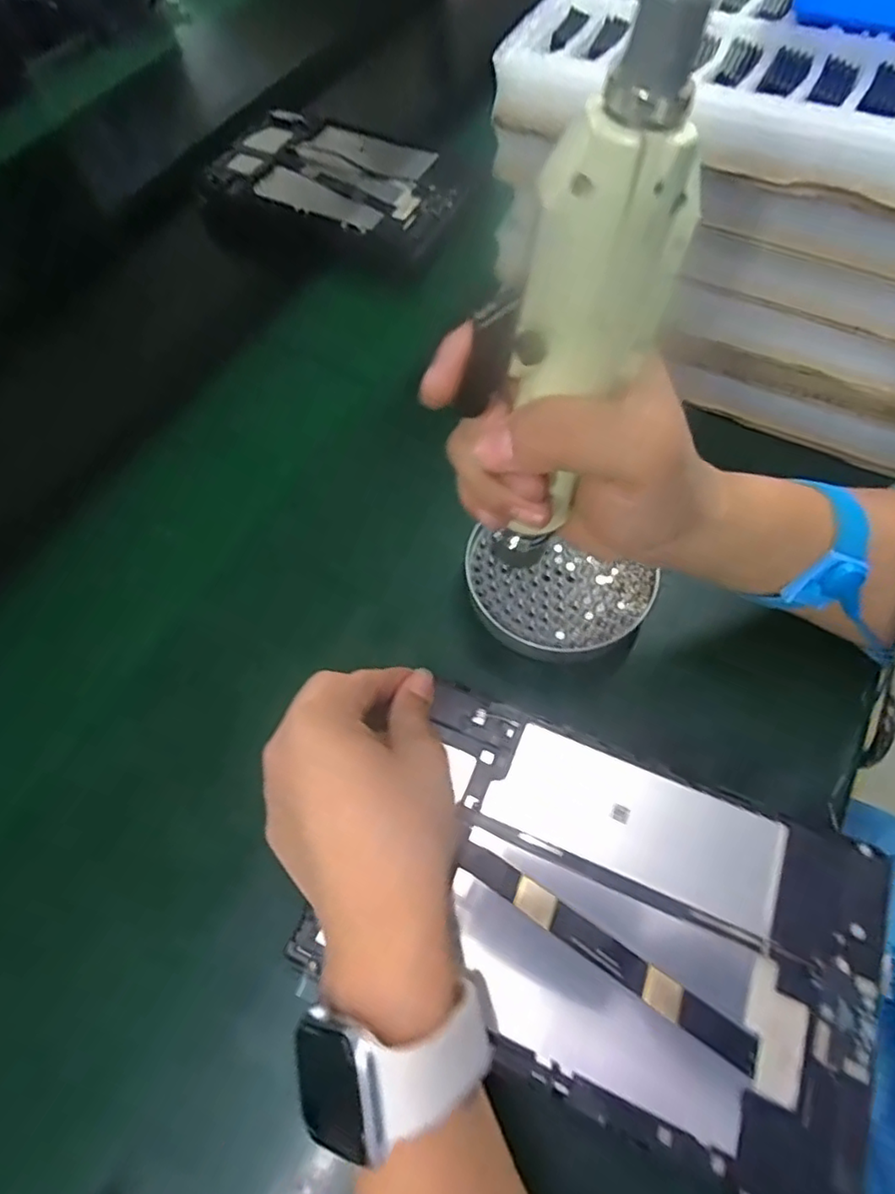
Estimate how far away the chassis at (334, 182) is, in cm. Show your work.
Edges: (209, 165), (455, 220)
Real size ≈ 23.7 cm
Size in the image = sqrt((455 - 209)^2 + (220 - 165)^2) = 252 px
Focal length ≈ 600 px
Distance from the camera = focal length * real size / size in the image = 600 * 23.7 / 252 = 56.4 cm
